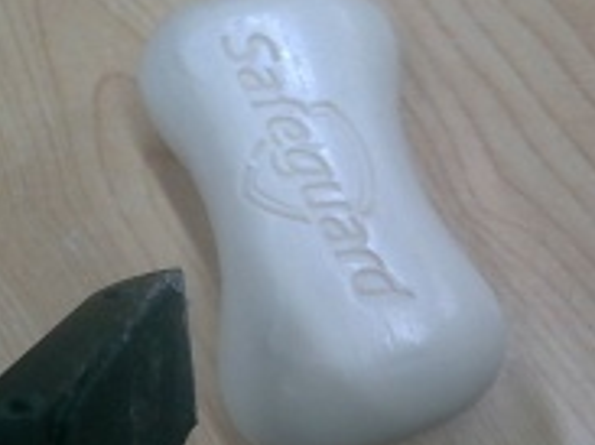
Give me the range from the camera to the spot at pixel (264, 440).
About 11.9 centimeters
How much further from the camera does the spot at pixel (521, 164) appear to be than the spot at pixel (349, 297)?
About 3.8 centimeters
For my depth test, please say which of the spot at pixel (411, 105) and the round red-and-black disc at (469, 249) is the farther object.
No round red-and-black disc in this image
